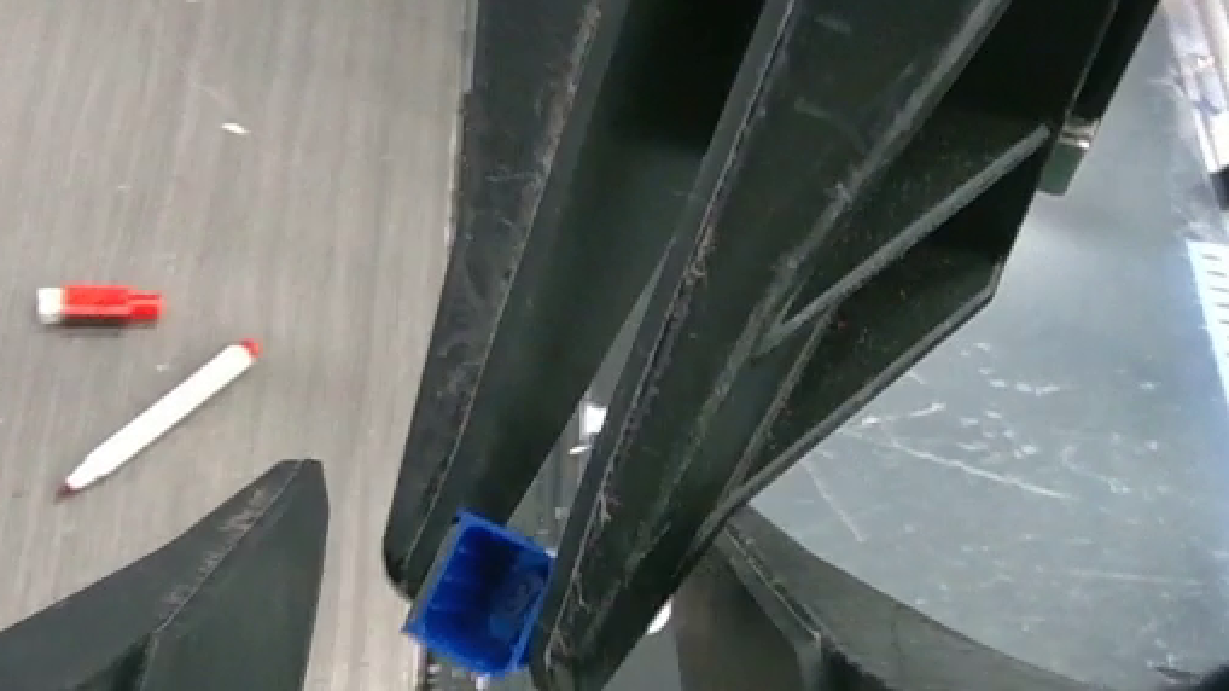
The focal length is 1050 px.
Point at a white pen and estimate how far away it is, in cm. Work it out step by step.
Pixel: (230, 363)
Endpoints: (58, 495), (258, 343)
Size in the image = √((258 - 58)² + (495 - 343)²) = 251 px
Physical size ≈ 8.8 cm
Depth = focal length · physical size / size in the image = 1050 · 8.8 / 251 = 36.8 cm
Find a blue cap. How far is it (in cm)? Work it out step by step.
Pixel: (472, 617)
Endpoints: (457, 662), (513, 531)
Size in the image = √((513 - 457)² + (662 - 531)²) = 142 px
Physical size ≈ 1.4 cm
Depth = focal length · physical size / size in the image = 1050 · 1.4 / 142 = 10.4 cm
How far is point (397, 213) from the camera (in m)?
0.45
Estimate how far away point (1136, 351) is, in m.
0.58
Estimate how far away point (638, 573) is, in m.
0.10
